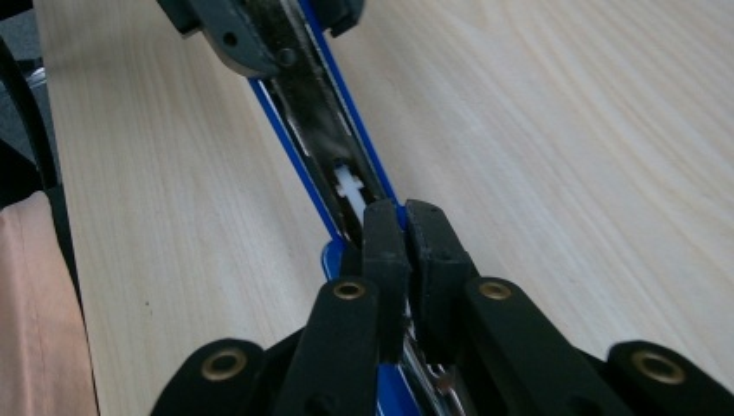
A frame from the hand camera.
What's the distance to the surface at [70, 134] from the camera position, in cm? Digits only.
20.8
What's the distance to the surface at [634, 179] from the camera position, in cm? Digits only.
16.3
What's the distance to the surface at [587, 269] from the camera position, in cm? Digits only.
15.2
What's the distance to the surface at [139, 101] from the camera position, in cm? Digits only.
21.1
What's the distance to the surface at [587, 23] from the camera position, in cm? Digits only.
19.3
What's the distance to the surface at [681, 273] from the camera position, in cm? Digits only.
14.8
